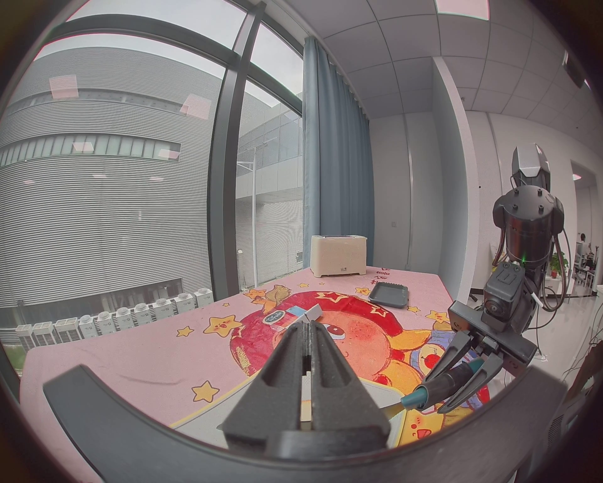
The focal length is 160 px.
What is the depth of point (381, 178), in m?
2.551
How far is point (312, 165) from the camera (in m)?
1.078
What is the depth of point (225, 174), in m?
0.677
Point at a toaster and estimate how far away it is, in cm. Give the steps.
Location: (334, 255)
Edges: (338, 236), (338, 274)
Span in pixels = 274 - 236 = 38 px
Real span ≈ 15.5 cm
Distance = focal length * real span / span in pixels = 160 * 15.5 / 38 = 65.3 cm
